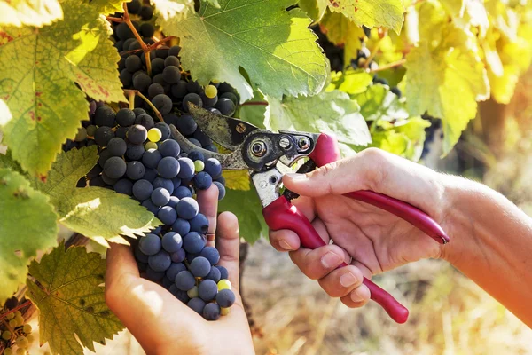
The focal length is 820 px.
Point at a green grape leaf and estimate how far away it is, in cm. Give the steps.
Location: (446, 77)
Edges: (430, 4), (451, 148)
Span in pixels = √((451 − 430)² + (148 − 4)²) = 146 px
Actual span ≈ 12.8 cm
Depth = focal length × actual span ÷ span in pixels = 820 × 12.8 ÷ 146 = 71.9 cm
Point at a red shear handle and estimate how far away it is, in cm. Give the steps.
Location: (314, 240)
Edges: (268, 205), (406, 319)
Span in pixels = √((406 − 268)² + (319 − 205)²) = 179 px
Actual span ≈ 12.0 cm
Depth = focal length × actual span ÷ span in pixels = 820 × 12.0 ÷ 179 = 55.0 cm
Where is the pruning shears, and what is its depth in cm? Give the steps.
Location: (269, 181)
Edges: (189, 109), (444, 242)
Span in pixels = √((444 − 189)² + (242 − 109)²) = 288 px
Actual span ≈ 18.9 cm
Depth = focal length × actual span ÷ span in pixels = 820 × 18.9 ÷ 288 = 53.8 cm
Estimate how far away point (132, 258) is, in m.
0.480
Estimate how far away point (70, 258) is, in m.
0.514
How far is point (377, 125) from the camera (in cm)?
71.7
